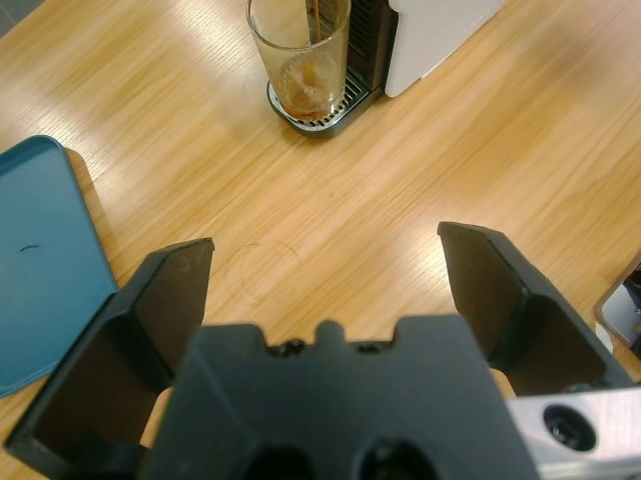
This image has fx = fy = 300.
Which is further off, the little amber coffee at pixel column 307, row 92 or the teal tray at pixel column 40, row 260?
The teal tray

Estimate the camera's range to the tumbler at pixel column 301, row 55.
19.8 centimetres

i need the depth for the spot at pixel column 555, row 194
27.8 centimetres

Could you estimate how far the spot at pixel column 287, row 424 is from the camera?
4.2 centimetres

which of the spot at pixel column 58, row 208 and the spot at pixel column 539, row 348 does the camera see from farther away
The spot at pixel column 58, row 208

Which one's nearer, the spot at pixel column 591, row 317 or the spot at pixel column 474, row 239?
The spot at pixel column 474, row 239

